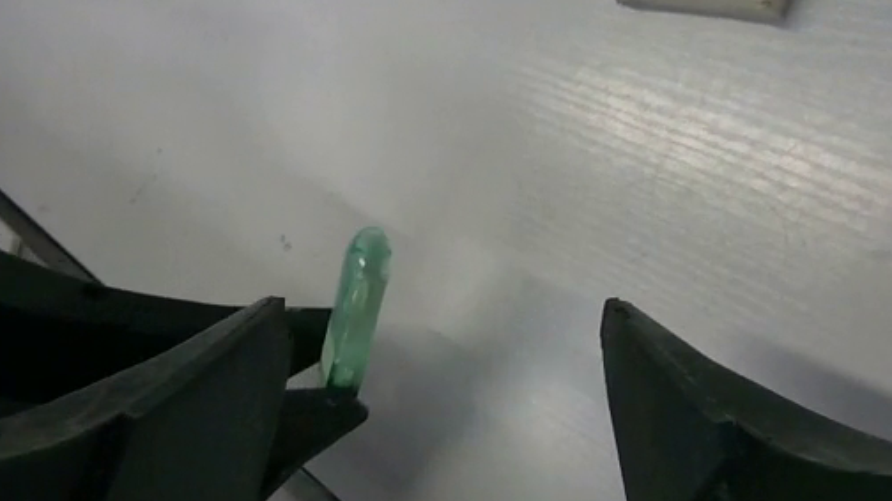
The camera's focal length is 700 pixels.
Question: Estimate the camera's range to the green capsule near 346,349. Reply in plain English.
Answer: The z-distance from the camera to the green capsule near 346,349 is 198 millimeters.

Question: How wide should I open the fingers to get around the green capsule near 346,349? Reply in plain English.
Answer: The width of the green capsule near 346,349 is 12 millimeters.

